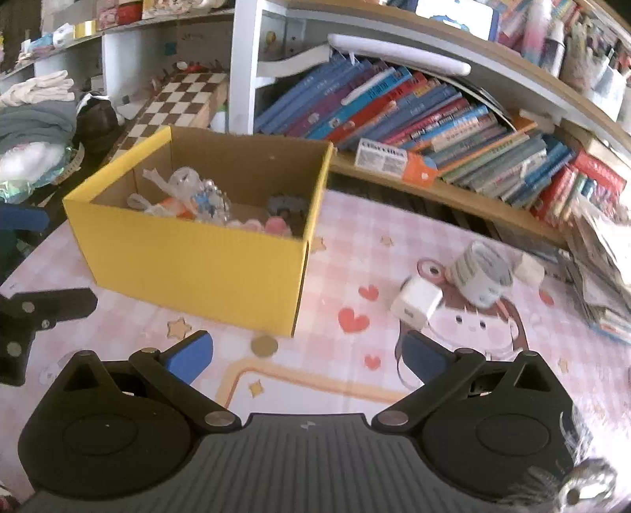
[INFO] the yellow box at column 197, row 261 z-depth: 9 in.
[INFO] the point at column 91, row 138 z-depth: 16 in.
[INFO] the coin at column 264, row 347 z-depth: 10 in.
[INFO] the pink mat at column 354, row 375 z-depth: 10 in.
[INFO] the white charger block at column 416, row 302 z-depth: 12 in.
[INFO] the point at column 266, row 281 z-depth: 9 in.
